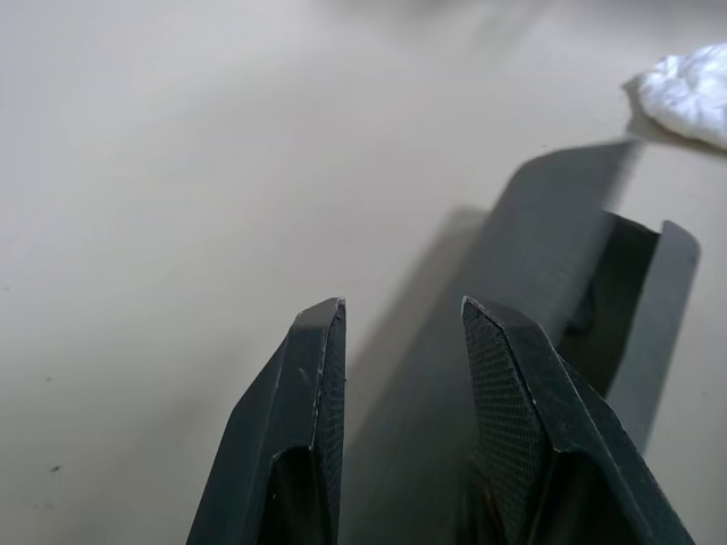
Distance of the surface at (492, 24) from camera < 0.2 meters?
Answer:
Nope.
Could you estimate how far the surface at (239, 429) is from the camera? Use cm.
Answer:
6.4 centimeters.
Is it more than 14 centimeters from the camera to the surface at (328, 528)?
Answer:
Nope.
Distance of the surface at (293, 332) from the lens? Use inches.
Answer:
3.1 inches.
